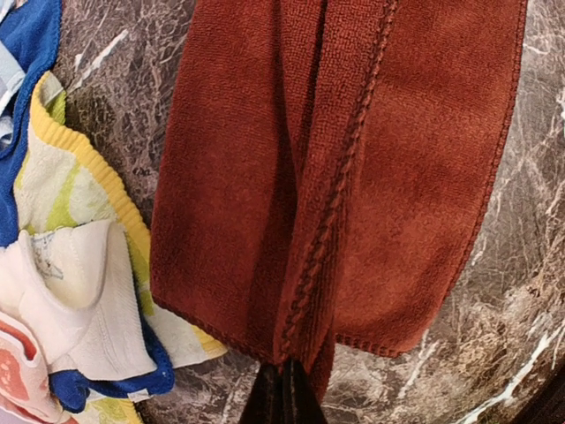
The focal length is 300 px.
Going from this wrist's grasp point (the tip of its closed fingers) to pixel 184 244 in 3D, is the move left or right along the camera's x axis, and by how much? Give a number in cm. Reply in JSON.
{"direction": "left", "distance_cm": 4.4}

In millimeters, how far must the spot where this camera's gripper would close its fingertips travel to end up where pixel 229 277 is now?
52

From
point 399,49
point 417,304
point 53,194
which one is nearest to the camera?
point 399,49

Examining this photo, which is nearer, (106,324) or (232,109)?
(232,109)

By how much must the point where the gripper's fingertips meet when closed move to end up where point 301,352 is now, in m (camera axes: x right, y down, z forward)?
(0.006, -0.008, 0.002)

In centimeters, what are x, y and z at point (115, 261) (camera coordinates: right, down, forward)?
(-8.9, 2.7, 15.2)

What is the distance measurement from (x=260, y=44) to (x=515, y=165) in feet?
0.419

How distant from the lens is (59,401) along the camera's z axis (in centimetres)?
18.1

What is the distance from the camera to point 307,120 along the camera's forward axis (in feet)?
0.366

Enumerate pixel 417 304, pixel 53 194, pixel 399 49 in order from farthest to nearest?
pixel 53 194
pixel 417 304
pixel 399 49

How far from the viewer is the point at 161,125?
0.142 metres

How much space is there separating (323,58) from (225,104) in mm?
45

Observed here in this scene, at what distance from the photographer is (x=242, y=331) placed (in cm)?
12.9

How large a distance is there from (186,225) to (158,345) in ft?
0.306

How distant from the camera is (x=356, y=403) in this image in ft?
0.520

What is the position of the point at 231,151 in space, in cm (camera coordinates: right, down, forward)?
(-1.8, -2.6, 12.4)

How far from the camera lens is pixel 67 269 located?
0.482 ft

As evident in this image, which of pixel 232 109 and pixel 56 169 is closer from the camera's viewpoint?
pixel 232 109

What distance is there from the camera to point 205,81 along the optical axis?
0.120 meters

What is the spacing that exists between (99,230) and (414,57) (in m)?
0.175

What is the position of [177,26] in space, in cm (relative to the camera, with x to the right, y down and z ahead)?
(-4.9, -9.4, 12.7)

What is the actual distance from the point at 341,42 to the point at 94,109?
139 millimetres

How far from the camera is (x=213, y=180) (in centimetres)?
12.8

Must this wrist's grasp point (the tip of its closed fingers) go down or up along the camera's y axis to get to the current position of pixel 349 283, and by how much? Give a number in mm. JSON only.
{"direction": "up", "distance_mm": 22}

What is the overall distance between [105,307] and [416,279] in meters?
0.169

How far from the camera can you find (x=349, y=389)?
157 mm

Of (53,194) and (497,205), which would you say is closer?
(497,205)
